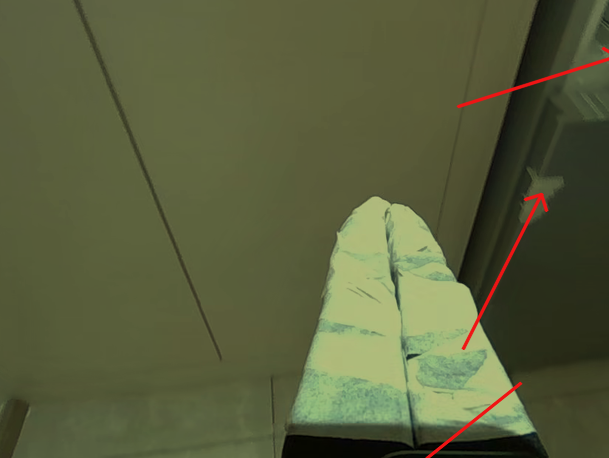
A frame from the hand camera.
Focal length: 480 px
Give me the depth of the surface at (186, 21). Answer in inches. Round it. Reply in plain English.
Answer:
In this image, the depth of the surface at (186, 21) is roughly 22 in.
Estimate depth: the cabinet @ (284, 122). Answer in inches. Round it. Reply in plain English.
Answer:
The depth of the cabinet @ (284, 122) is 26 in.
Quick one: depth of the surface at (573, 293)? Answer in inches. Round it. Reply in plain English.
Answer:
The depth of the surface at (573, 293) is 37 in.
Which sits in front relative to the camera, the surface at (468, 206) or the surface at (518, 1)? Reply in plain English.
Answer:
Comparing the surface at (468, 206) and the surface at (518, 1), the smaller distance from the camera belongs to the surface at (518, 1).
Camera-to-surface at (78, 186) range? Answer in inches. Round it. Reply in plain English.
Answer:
The camera is separated from the surface at (78, 186) by 28 in.
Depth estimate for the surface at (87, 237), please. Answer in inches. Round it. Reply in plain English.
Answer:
The range from the camera to the surface at (87, 237) is 31 in.
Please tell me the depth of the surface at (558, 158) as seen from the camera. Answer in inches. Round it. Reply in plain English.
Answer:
The camera is separated from the surface at (558, 158) by 26 in.
